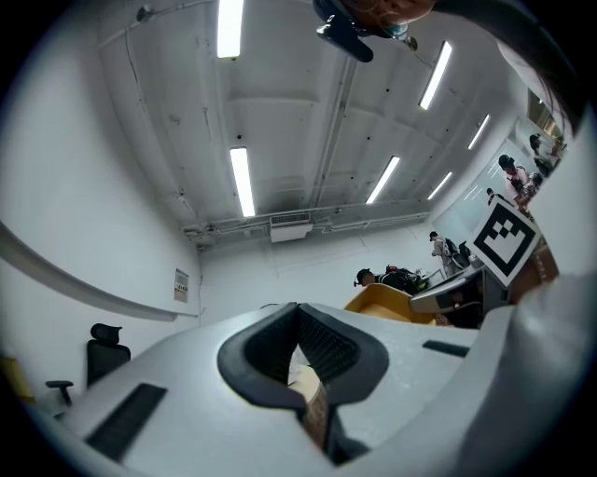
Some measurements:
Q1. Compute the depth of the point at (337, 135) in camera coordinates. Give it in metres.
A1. 2.03 metres.

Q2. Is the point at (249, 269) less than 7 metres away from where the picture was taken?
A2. Yes.

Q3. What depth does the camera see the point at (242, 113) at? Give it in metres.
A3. 1.45 metres.

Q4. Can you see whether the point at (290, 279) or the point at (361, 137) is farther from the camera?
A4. The point at (290, 279).

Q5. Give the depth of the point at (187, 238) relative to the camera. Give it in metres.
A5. 2.50 metres.

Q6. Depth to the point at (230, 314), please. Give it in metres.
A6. 2.52 metres.

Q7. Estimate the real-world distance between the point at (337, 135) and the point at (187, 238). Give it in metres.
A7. 3.46 metres.

